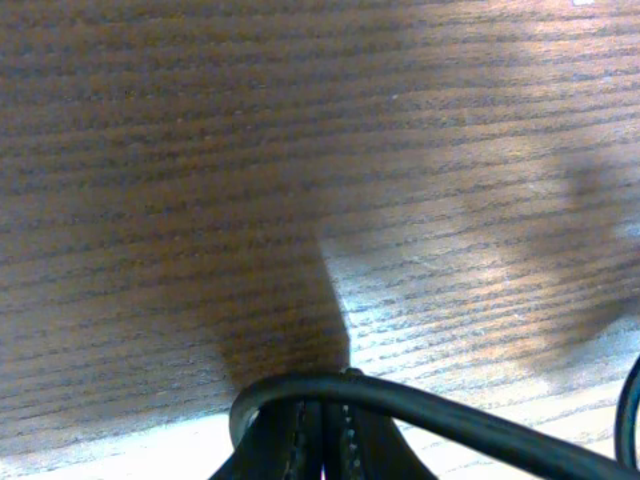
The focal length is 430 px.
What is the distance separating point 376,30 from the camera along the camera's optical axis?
0.077 m

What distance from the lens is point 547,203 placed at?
0.099m

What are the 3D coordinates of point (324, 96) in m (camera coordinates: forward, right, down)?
(0.078, 0.001, -0.026)

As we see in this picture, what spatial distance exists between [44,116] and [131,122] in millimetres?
13

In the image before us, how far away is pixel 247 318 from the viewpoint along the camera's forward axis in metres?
0.087

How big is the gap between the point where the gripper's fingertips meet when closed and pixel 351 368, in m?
0.010

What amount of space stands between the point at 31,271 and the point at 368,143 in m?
0.064

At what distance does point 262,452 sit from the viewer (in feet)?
0.198

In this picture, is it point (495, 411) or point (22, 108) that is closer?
point (22, 108)

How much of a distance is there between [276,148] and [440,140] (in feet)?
0.110

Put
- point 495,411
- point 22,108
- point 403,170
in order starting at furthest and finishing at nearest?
point 495,411 → point 403,170 → point 22,108

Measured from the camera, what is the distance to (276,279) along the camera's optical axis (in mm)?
86

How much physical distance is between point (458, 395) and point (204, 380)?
6.3 cm

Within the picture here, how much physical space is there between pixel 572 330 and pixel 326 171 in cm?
8.2

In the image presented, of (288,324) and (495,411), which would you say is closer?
(288,324)

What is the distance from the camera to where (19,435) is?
0.267ft

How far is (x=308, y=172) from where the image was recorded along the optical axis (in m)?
0.082

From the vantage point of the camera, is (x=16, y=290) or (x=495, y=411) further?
(x=495, y=411)

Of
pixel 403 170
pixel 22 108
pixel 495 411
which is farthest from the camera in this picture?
pixel 495 411

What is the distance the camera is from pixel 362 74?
7.9 cm

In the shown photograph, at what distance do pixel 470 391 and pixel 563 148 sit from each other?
0.063 m

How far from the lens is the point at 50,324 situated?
0.077 metres

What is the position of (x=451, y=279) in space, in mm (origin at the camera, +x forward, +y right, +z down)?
(98, 30, 9)

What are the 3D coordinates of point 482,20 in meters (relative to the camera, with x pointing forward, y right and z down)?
(0.082, 0.031, -0.042)

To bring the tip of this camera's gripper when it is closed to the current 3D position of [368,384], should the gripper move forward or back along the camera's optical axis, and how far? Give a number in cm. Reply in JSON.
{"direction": "back", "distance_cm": 1.9}

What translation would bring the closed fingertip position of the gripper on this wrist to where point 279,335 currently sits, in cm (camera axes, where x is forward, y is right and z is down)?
(-0.5, -0.8, -1.4)

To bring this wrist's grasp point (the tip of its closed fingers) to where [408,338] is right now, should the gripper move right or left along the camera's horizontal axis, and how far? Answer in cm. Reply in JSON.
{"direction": "right", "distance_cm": 2.1}
